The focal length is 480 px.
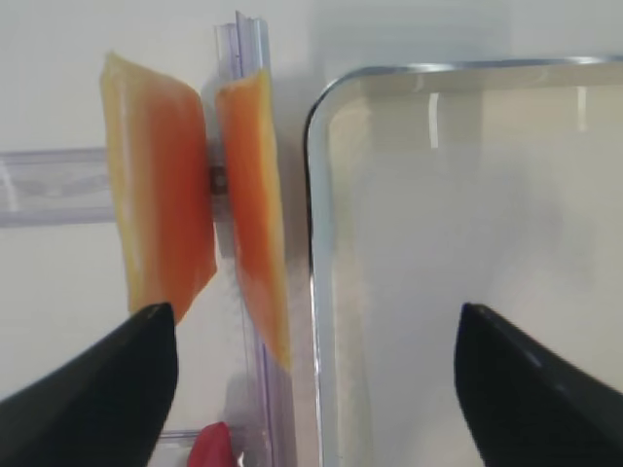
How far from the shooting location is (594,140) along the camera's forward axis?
0.729ft

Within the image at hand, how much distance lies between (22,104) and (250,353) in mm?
160

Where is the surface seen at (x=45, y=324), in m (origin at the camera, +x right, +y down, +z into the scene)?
(-0.135, 0.057, 0.243)

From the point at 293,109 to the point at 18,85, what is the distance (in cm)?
12.6

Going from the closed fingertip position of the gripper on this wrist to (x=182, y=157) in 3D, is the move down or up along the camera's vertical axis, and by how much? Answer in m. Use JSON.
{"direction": "up", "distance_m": 0.047}

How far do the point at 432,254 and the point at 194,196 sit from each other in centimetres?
12.0

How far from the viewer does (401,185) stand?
0.750 ft

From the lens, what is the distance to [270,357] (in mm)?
243

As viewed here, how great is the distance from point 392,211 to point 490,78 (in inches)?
2.87

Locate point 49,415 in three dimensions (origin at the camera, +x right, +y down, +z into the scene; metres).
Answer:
(-0.038, 0.030, 0.070)

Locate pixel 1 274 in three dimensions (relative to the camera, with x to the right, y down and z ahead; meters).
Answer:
(-0.154, 0.031, 0.238)

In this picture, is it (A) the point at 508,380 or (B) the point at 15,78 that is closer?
(A) the point at 508,380

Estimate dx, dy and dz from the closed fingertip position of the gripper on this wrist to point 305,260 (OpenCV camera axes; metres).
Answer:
(-0.005, -0.004, 0.112)

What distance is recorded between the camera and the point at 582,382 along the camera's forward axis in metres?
0.081

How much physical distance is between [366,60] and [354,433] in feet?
0.620

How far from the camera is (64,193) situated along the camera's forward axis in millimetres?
229

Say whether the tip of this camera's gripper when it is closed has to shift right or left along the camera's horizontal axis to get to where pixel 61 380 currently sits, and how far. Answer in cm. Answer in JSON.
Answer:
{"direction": "left", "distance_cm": 4.3}

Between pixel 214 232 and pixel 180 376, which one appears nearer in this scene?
pixel 214 232

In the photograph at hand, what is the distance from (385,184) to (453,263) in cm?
5.2

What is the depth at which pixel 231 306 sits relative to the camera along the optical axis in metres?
0.240

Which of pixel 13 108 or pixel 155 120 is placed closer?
pixel 155 120

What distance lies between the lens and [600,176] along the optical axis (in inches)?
8.87

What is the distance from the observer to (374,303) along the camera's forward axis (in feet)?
0.790

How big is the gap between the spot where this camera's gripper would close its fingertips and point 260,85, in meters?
0.065

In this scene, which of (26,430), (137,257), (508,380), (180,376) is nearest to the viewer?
(26,430)

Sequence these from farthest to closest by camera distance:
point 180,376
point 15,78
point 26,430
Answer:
1. point 180,376
2. point 15,78
3. point 26,430

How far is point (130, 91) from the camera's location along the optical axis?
125 mm
